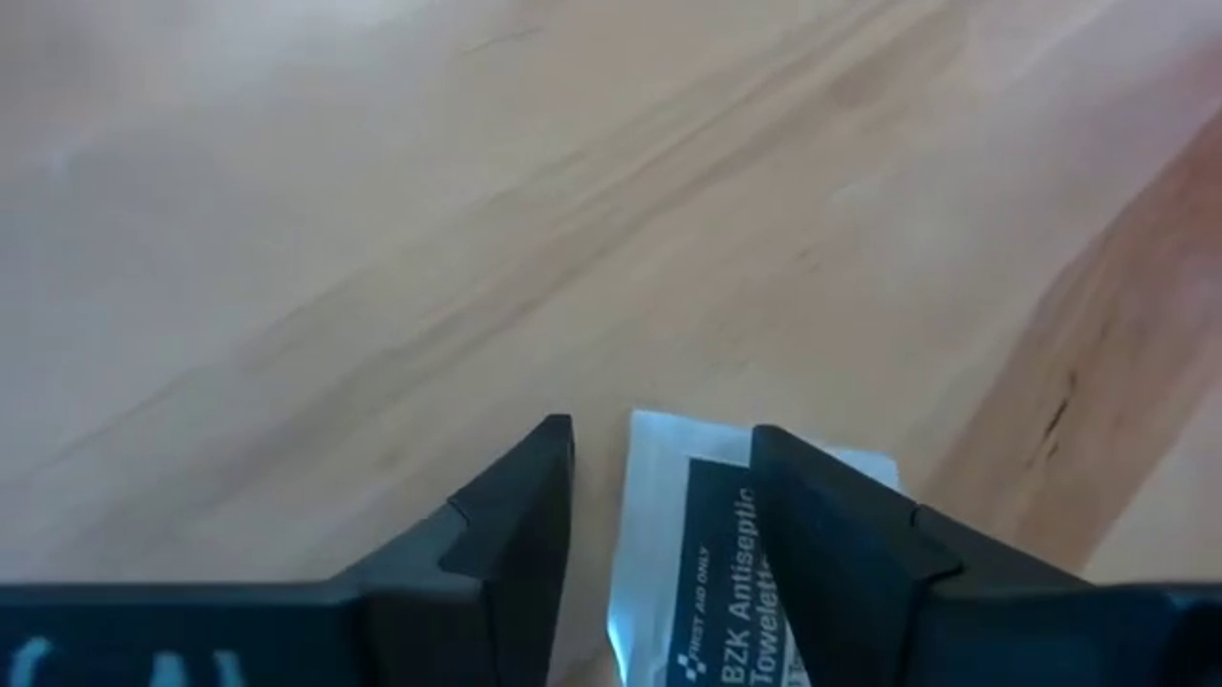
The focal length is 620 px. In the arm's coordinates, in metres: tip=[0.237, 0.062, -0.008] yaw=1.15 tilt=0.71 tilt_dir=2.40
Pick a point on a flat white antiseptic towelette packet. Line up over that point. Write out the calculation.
Flat white antiseptic towelette packet: at (736, 554)
Where the gripper would land: (673, 456)
Gap right in the picture ≈ 0.006 m
Gap up in the picture ≈ -0.017 m
Picture right, in the arm's axes = (cos(yaw), sin(yaw)) = (cos(1.15), sin(1.15)) = (0.408, 0.913)
Picture up, in the arm's axes = (-sin(yaw), cos(yaw)) = (-0.913, 0.408)
Move = gap right × picture right + gap up × picture up = 0.006 × (0.408, 0.913) + (-0.017) × (-0.913, 0.408) = (0.018, -0.001) m
New position = tip + move = (0.237, 0.062) + (0.018, -0.001) = (0.255, 0.061) m
Length of the move = √(0.018² + (-0.001)²) = 0.018 m
Lined up before the move (within 0.02 m)? 0.018 < 0.02, so yes
